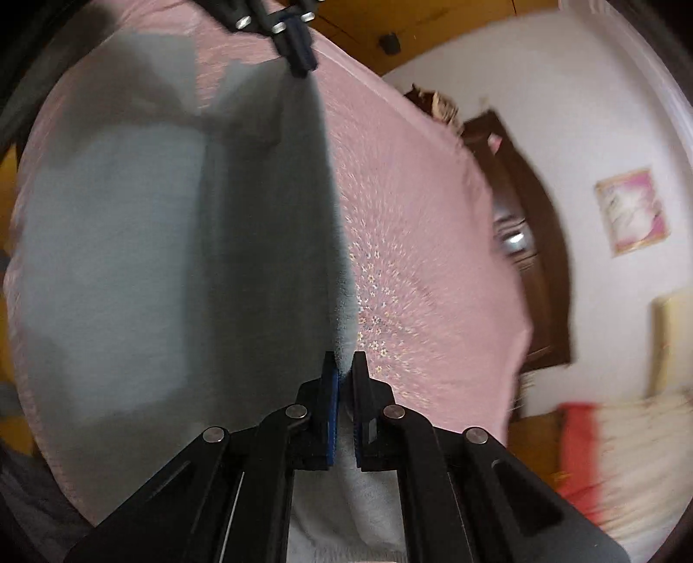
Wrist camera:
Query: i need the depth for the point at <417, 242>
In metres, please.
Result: 0.492 m
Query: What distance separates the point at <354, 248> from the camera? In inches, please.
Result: 12.8 in
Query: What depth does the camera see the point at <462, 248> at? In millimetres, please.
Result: 784 mm
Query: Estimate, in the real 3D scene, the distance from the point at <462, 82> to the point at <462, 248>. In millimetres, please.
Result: 1767 mm
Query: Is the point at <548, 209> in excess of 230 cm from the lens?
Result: No
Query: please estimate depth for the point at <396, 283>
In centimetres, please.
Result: 37.8 cm
